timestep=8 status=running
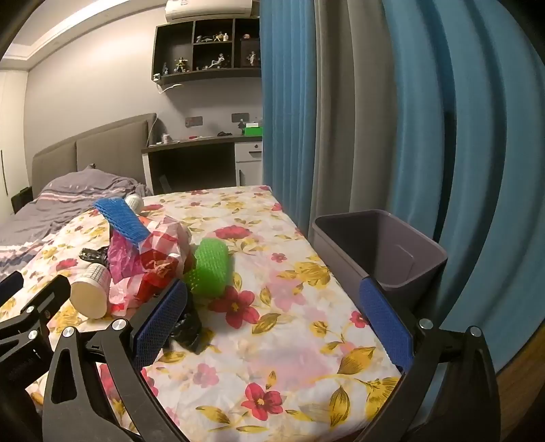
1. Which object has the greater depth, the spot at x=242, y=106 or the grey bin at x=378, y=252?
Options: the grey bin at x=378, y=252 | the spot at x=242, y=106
the spot at x=242, y=106
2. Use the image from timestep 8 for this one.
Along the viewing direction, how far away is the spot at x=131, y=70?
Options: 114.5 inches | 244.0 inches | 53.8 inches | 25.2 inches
53.8 inches
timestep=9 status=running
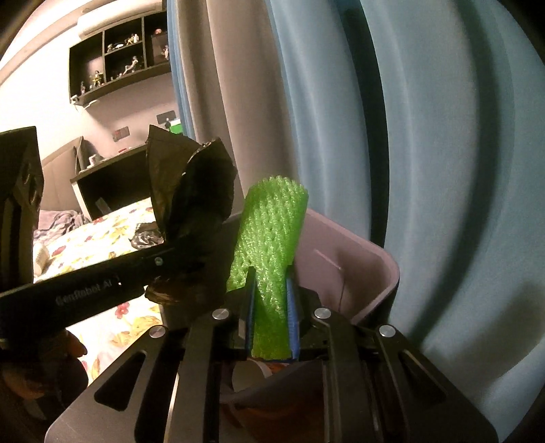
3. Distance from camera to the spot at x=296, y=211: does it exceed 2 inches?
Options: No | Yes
Yes
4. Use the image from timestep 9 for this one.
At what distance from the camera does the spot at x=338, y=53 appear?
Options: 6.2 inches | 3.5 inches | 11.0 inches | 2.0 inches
6.2 inches
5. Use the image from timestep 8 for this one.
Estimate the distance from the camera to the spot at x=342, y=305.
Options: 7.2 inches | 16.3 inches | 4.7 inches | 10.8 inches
10.8 inches
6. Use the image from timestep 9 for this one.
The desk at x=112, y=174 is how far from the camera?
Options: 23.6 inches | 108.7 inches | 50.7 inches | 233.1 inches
50.7 inches
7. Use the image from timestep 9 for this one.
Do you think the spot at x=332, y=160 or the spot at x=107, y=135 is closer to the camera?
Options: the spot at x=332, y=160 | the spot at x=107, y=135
the spot at x=332, y=160
